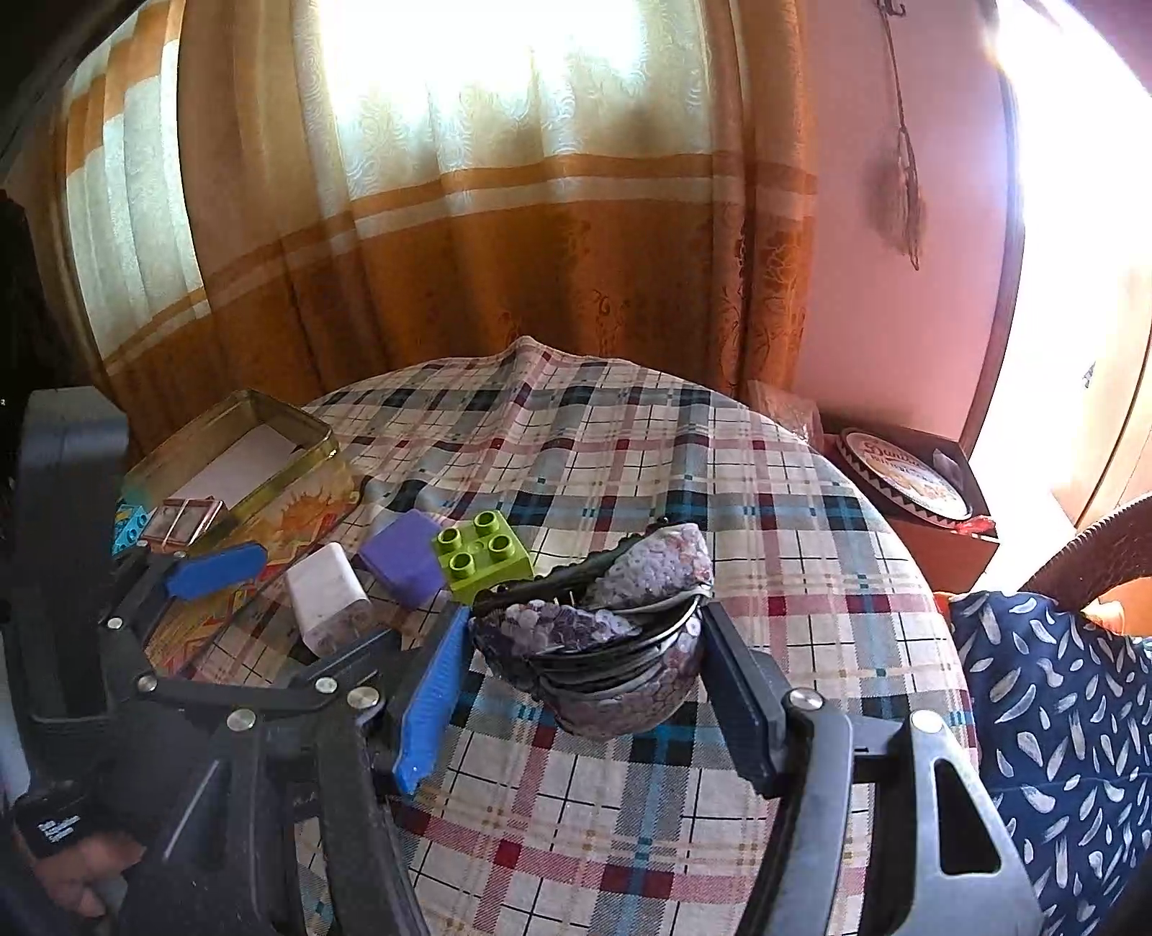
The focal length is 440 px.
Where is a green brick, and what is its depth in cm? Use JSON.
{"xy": [482, 554], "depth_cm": 16.2}
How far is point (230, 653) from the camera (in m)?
0.17
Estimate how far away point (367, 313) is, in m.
0.60
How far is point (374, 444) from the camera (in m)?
0.31
